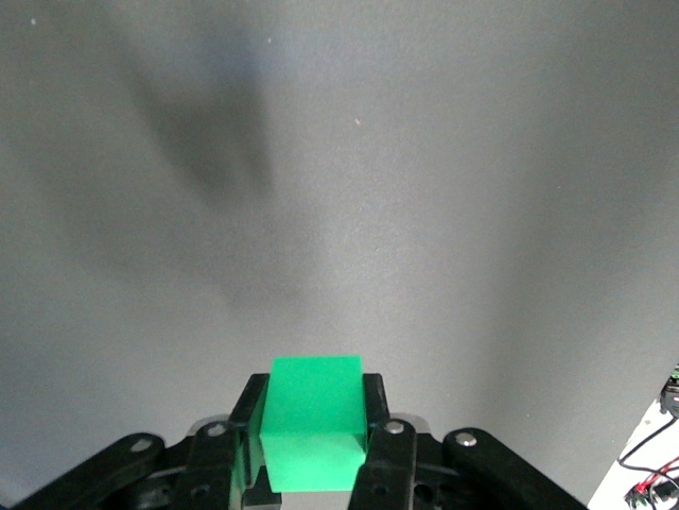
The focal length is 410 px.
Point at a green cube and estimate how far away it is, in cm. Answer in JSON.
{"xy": [314, 435], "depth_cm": 13.1}
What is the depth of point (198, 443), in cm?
11.1
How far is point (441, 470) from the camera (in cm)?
10.6
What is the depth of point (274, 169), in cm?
21.1
